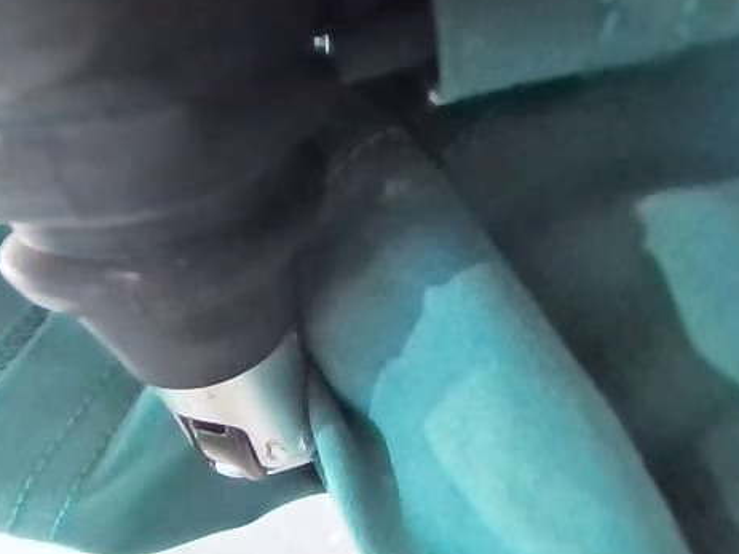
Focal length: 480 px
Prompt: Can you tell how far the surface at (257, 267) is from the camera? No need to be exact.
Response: ~6 centimetres.

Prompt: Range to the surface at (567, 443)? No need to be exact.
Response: ~9 centimetres.

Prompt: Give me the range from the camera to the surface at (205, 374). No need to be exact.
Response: ~7 centimetres.

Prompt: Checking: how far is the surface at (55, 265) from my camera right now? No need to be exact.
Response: ~6 centimetres.

